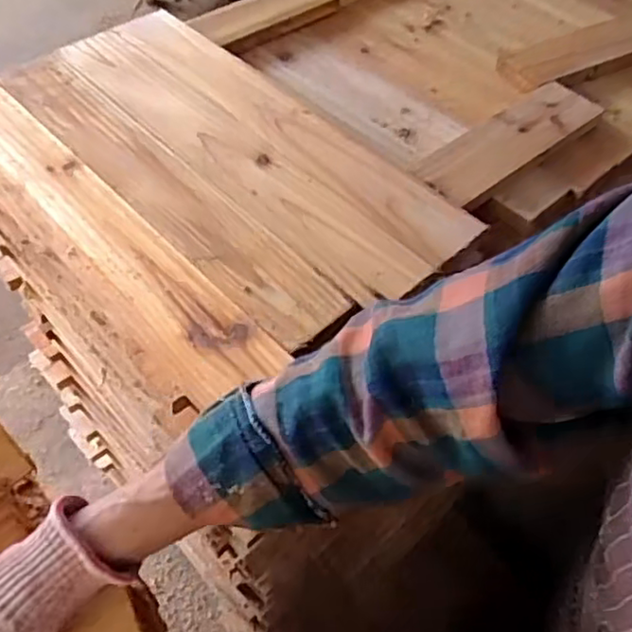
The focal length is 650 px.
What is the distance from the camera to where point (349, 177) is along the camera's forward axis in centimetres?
59.7

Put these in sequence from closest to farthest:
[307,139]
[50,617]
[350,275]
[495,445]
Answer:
1. [495,445]
2. [50,617]
3. [350,275]
4. [307,139]

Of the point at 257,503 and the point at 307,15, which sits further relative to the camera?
the point at 307,15

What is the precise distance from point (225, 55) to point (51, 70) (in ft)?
0.615

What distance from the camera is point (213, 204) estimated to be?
565 millimetres

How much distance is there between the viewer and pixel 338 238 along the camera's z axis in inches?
21.58

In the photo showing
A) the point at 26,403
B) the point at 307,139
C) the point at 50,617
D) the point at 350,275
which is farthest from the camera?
the point at 26,403

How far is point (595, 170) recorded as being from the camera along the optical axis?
0.683 meters

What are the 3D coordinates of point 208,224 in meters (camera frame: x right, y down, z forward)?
(-0.091, -0.078, 0.549)

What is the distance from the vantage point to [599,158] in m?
0.697

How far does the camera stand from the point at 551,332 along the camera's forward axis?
28.5 cm

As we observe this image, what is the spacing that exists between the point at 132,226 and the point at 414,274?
24.0cm

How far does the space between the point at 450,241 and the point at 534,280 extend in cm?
26.5

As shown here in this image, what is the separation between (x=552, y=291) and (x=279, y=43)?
64.5cm

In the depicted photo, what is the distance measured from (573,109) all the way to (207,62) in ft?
1.342

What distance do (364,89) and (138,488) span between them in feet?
1.850

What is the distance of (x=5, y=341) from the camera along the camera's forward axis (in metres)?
1.675

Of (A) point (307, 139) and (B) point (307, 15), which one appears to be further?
(B) point (307, 15)

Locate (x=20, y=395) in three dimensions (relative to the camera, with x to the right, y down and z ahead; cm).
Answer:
(-71.4, 19.3, 156.0)

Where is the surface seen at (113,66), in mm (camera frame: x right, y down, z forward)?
(-221, -271, 704)

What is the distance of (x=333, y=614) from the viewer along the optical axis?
3.880 feet

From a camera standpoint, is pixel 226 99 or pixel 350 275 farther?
pixel 226 99

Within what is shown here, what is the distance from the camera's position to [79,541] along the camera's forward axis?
0.342 meters
